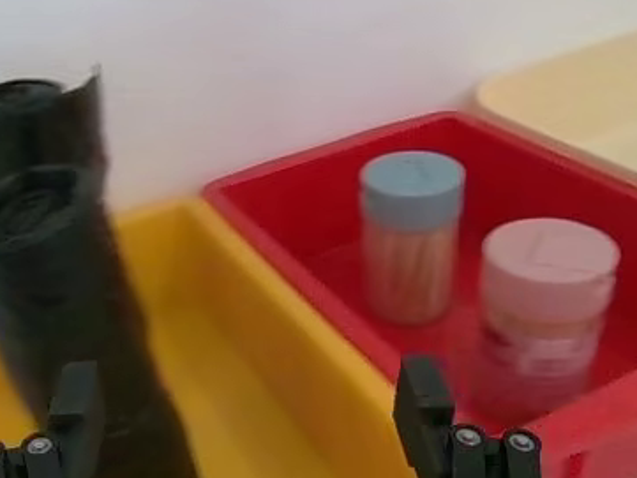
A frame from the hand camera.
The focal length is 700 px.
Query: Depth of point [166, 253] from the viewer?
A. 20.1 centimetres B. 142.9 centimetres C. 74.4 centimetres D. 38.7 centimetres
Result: D
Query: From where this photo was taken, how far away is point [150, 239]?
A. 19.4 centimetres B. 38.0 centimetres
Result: B
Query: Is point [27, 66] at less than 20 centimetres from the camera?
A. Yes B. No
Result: B
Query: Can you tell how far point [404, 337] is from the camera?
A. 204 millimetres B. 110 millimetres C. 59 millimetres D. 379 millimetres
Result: D
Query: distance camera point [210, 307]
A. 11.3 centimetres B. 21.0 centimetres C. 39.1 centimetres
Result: C
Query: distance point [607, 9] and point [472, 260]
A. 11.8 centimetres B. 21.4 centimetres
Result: B
